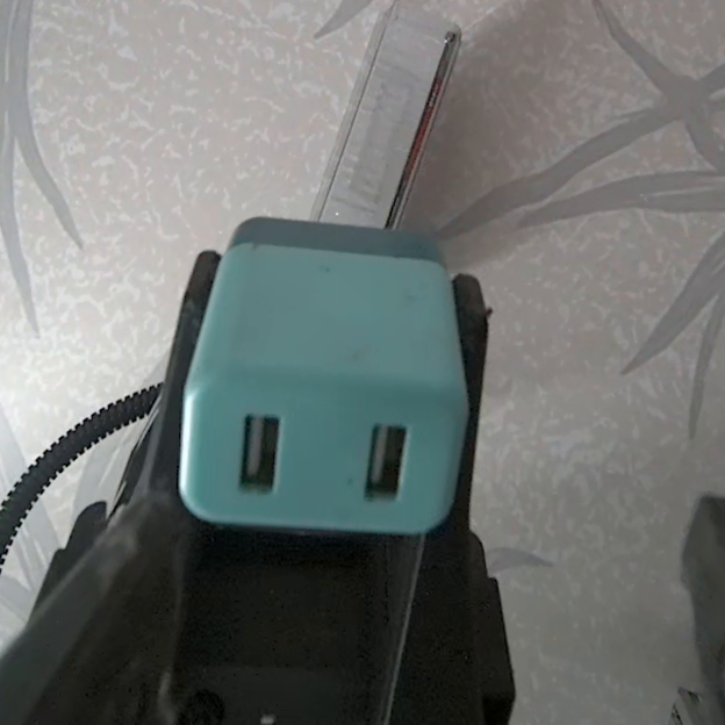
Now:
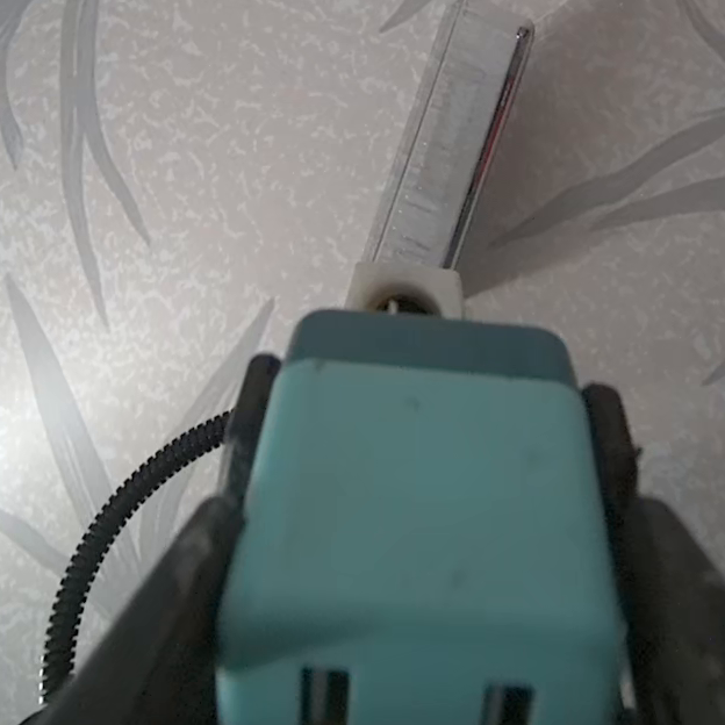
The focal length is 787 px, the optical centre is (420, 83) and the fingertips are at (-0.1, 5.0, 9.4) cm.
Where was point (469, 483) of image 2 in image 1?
[361, 319]
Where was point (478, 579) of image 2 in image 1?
[370, 356]
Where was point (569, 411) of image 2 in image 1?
[439, 275]
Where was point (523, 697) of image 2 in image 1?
[399, 438]
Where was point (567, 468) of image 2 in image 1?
[435, 304]
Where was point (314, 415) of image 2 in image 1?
[254, 271]
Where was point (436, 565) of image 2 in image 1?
[341, 348]
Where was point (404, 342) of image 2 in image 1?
[316, 231]
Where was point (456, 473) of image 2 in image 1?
[351, 313]
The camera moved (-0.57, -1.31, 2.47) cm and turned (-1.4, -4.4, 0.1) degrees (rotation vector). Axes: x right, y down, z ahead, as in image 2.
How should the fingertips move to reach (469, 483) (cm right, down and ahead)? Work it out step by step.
Same point in image 1: (361, 319)
Lens distortion: small
With the camera's turn undone = (361, 319) rotated by (1.4, 4.4, -0.1) degrees = (422, 298)
Shift in y = 298 − 483 = -185 px
Pixels from centre = 298 − 83 = 215 px
Depth = (focal length × move down − pixels from centre × move ahead) ÷ shift = (787 × (-1.31) − 215 × 2.47) ÷ (-185) = (-1030.97 − 531.05) ÷ (-185) = -1562.02 ÷ (-185) = 8.4 cm
Right of the camera ≈ 0.5 cm
Down from the camera ≈ 4.0 cm
Offset = (right, down, depth) − fingertips = (0.5, 4.0, 8.4) − (-0.1, 5.0, 9.4) = (0.6, -1.0, -1.0) cm
Between the fingers? maybe
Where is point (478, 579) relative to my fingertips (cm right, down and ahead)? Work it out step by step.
Same point in image 1: (370, 356)
Lens distortion: small
With the camera's turn undone = (370, 356) rotated by (1.4, 4.4, -0.1) degrees = (431, 334)
Shift in y = 334 − 579 = -245 px
Pixels from centre = 334 − 83 = 251 px
Depth = (focal length × move down − pixels from centre × move ahead) ÷ shift = (787 × (-1.31) − 251 × 2.47) ÷ (-245) = (-1030.97 − 619.97) ÷ (-245) = -1650.94 ÷ (-245) = 6.7 cm
Right of the camera ≈ 0.5 cm
Down from the camera ≈ 4.0 cm
Offset = (right, down, depth) − fingertips = (0.5, 4.0, 6.7) − (-0.1, 5.0, 9.4) = (0.6, -1.0, -2.7) cm
Between the fingers? no
